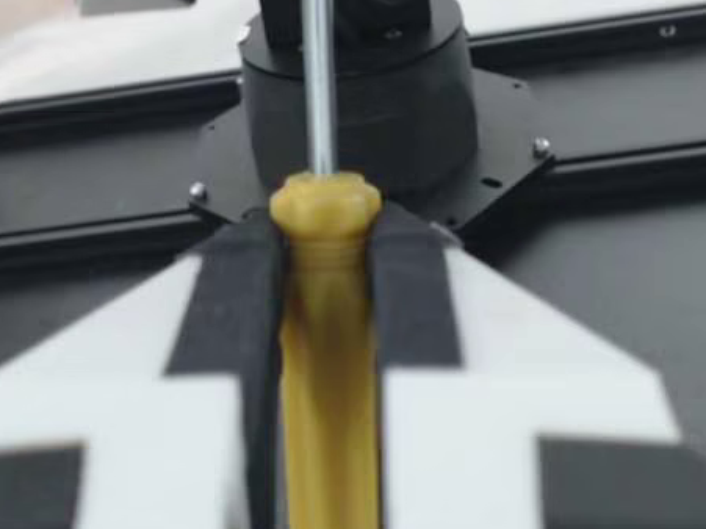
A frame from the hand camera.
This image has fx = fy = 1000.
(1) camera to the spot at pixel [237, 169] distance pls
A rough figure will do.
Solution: 56 cm
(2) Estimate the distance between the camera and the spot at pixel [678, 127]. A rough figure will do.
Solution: 60 cm
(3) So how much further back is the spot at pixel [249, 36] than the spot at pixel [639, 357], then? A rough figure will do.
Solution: 7 cm
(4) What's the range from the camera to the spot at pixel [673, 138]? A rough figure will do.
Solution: 56 cm
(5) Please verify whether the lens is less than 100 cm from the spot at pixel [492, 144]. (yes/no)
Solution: yes
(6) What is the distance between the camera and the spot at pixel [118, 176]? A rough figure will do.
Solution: 63 cm
